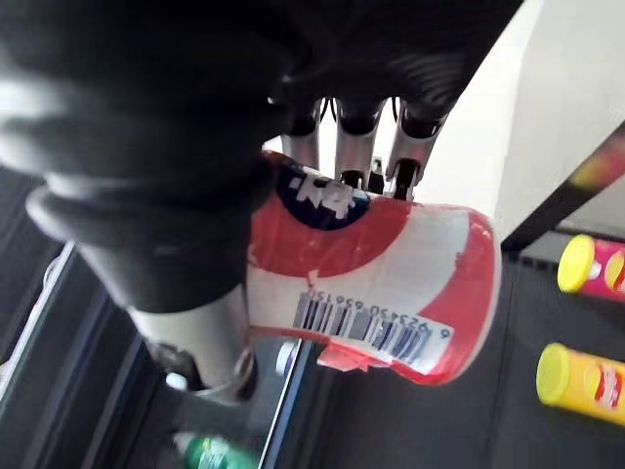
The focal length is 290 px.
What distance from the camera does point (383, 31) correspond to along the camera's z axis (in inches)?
2.39

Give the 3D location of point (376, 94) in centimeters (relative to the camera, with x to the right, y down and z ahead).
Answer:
(2.0, -4.2, 8.2)

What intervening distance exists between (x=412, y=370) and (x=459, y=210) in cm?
5.5

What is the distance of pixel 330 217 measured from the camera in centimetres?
9.3

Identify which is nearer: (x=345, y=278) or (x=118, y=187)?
(x=118, y=187)

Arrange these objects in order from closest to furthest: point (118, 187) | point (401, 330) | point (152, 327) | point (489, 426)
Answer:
point (118, 187) < point (152, 327) < point (401, 330) < point (489, 426)

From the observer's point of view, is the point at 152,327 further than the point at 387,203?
No

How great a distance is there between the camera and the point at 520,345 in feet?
1.54

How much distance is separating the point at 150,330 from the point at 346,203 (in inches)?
2.57

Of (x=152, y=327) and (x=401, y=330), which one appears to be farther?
(x=401, y=330)

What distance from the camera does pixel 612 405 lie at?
32.5 centimetres

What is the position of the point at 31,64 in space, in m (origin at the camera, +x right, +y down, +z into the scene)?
(-0.034, -0.023, 0.036)

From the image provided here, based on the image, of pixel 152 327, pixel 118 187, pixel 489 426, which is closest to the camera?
pixel 118 187

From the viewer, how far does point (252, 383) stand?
92 mm

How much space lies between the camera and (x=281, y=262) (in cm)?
9.0

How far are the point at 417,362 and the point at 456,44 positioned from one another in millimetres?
87

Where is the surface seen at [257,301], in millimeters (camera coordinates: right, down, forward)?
(-15, 17, 92)

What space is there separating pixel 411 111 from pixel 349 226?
2.02 inches

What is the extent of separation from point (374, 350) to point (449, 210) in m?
0.05

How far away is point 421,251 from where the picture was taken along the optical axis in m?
0.09

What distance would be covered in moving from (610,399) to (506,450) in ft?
0.55

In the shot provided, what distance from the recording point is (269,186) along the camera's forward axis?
6.3 cm

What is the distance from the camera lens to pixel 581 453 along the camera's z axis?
0.39 m
